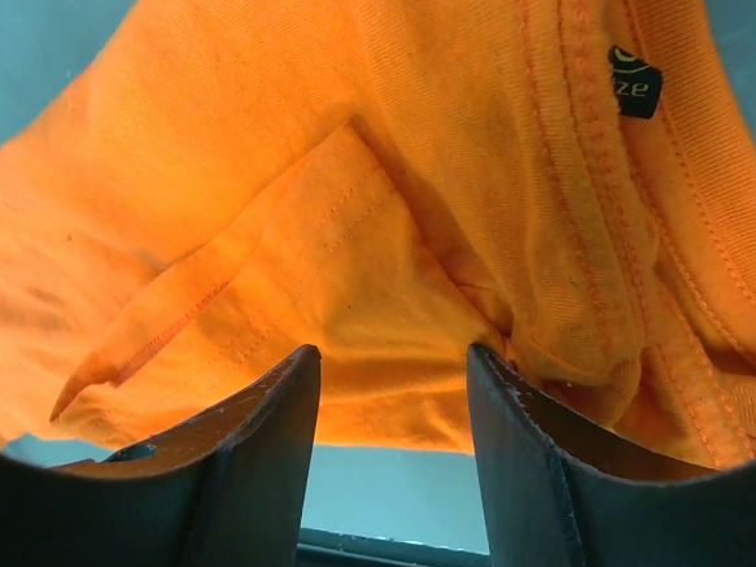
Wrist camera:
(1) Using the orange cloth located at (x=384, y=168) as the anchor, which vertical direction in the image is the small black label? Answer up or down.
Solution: up
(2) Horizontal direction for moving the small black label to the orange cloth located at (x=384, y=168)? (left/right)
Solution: left
